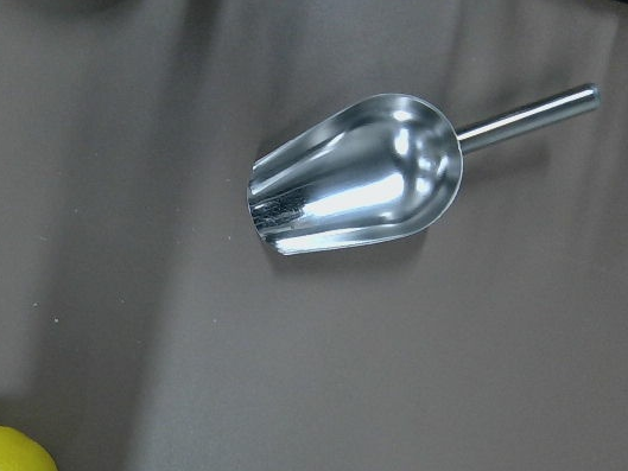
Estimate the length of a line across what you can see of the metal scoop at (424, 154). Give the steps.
Real size ≈ 8.3 cm
Edge pixels: (394, 94), (449, 204)
Apparent size = √((449 - 394)² + (204 - 94)²) = 123 px
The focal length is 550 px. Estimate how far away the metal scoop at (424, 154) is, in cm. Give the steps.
Depth = focal length · real size / apparent size = 550 · 8.3 / 123 = 37.1 cm
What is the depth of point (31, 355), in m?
0.41
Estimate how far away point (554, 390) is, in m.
0.41
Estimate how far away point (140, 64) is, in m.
0.40
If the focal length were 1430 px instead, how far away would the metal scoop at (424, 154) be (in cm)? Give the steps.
Depth = focal length · real size / apparent size = 1430 · 8.3 / 123 = 96.5 cm
